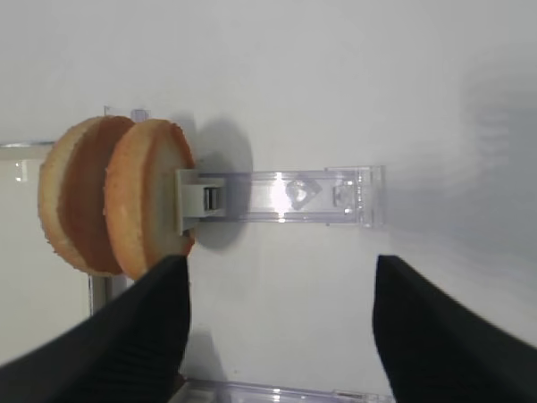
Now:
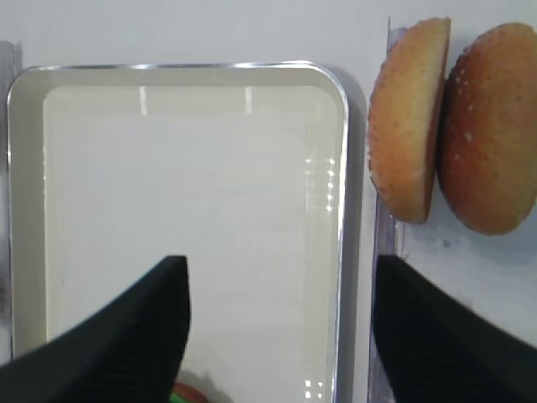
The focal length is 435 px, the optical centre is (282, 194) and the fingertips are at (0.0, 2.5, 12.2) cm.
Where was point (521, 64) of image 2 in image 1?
[122, 159]
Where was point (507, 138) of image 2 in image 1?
[112, 213]
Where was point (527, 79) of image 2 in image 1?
[124, 170]
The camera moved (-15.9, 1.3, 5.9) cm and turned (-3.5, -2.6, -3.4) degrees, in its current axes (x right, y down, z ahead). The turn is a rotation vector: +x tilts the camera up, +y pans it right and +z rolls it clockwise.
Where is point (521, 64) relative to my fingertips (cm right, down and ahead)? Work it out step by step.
Match in image 1: (122, 159)
Lens distortion: small
Without the rotation = (122, 159) rotated by (3.5, 2.6, 3.4) degrees = (146, 124)
Disparity in x = 146 − 521 = -375 px
Pixels from centre = 146 − 282 = -136 px
Depth = (focal length × move right − pixels from centre × move ahead) ÷ disparity = (435 × (-15.9) − (-136) × 5.9) ÷ (-375) = (-6916.5 − (-802.4)) ÷ (-375) = -6114.1 ÷ (-375) = 16.3 cm
Right of the camera = (x − centre x) × depth ÷ focal length = (521 − 282) × 16.3 ÷ 435 = 9.0 cm
Down from the camera = (y − centre y) × depth ÷ focal length = (64 − 194) × 16.3 ÷ 435 = -4.9 cm
Offset = (right, down, depth) − fingertips = (9.0, -4.9, 16.3) − (0.0, 2.5, 12.2) = (9.0, -7.4, 4.1) cm
Between the fingers? no
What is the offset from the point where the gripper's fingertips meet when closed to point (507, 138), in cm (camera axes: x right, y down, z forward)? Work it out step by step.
Match in image 1: (112, 213)
Lens distortion: small
Without the rotation = (112, 213) rotated by (3.5, 2.6, 3.4) degrees = (134, 177)
Disparity in x = 134 − 507 = -373 px
Pixels from centre = 134 − 282 = -148 px
Depth = (focal length × move right − pixels from centre × move ahead) ÷ disparity = (435 × (-15.9) − (-148) × 5.9) ÷ (-373) = (-6916.5 − (-873.2)) ÷ (-373) = -6043.3 ÷ (-373) = 16.2 cm
Right of the camera = (x − centre x) × depth ÷ focal length = (507 − 282) × 16.2 ÷ 435 = 8.4 cm
Down from the camera = (y − centre y) × depth ÷ focal length = (138 − 194) × 16.2 ÷ 435 = -2.1 cm
Offset = (right, down, depth) − fingertips = (8.4, -2.1, 16.2) − (0.0, 2.5, 12.2) = (8.4, -4.6, 4.0) cm
Between the fingers? no
